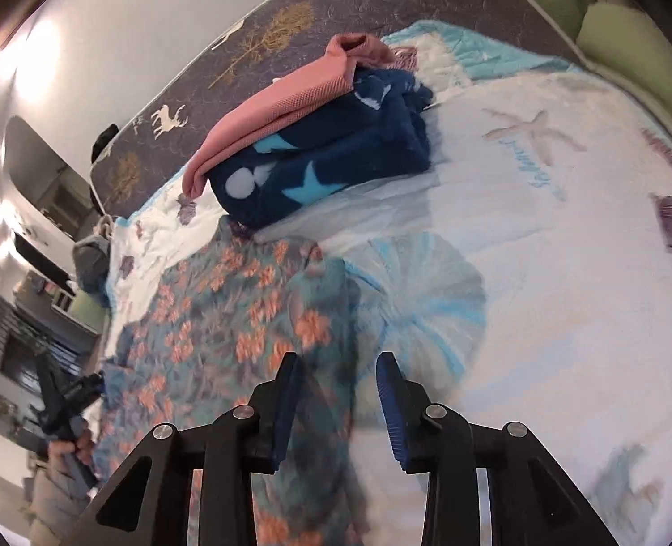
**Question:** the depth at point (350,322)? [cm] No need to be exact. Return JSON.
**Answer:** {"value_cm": 15}

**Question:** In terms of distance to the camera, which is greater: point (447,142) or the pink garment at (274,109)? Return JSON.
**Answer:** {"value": "point (447,142)"}

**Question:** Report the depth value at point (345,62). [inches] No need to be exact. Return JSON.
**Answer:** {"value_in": 6}

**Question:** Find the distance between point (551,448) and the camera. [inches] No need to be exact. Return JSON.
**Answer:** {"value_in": 3}

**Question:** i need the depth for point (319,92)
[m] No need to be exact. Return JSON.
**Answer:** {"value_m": 0.15}

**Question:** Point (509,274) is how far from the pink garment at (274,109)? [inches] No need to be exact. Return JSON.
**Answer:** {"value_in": 7}

